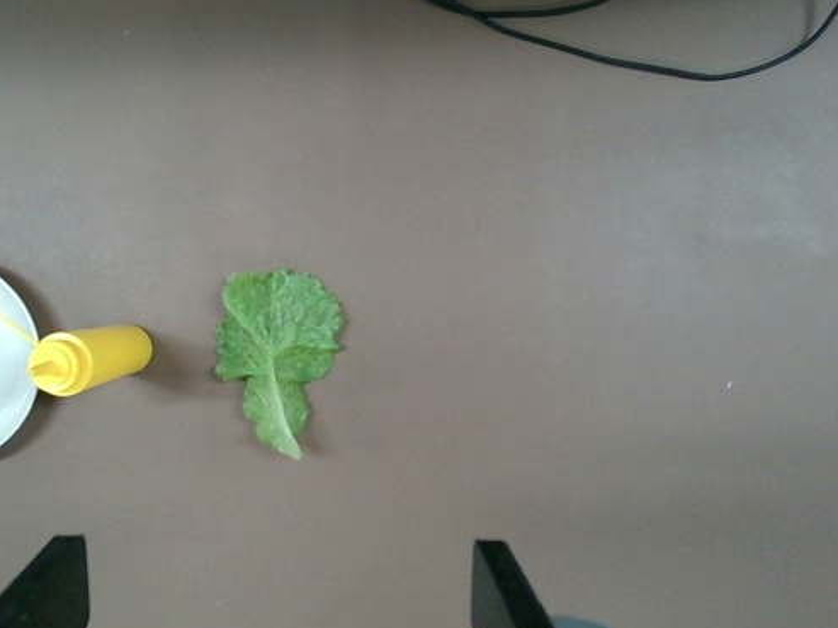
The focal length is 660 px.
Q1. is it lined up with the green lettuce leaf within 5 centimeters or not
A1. yep

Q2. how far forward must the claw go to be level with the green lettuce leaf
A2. 43.6 centimeters

